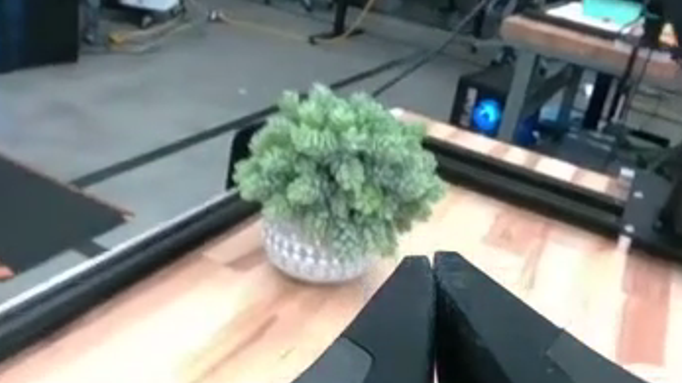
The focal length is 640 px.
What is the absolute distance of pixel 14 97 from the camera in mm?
2768

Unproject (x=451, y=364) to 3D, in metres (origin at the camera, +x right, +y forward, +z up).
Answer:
(0.015, 0.089, -0.024)

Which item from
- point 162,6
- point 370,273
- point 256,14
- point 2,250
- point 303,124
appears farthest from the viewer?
point 256,14

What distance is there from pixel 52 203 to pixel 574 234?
182.7 centimetres

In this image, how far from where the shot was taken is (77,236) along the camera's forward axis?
1.915 metres

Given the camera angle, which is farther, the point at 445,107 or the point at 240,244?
the point at 445,107

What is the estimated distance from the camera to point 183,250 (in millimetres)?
507

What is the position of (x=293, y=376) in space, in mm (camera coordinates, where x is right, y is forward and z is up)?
(-29, 407, -116)

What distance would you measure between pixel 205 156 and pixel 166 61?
1255 millimetres

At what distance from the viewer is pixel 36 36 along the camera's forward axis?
307.0cm

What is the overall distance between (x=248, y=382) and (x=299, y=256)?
10.9 cm

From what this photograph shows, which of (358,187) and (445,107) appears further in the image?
(445,107)

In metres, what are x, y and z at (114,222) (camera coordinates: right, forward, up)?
(-0.700, 2.013, -0.096)

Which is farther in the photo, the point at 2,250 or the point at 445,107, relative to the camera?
the point at 445,107

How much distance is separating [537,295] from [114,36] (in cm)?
354.4

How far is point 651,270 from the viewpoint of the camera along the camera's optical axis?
604 mm

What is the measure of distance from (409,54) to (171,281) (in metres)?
4.095

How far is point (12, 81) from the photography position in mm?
2926

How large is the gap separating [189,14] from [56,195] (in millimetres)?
2546

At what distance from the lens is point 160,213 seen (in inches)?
82.76

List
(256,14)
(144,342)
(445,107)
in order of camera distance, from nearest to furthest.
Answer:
1. (144,342)
2. (445,107)
3. (256,14)

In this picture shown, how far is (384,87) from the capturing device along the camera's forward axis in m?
3.613

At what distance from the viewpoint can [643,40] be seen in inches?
75.37
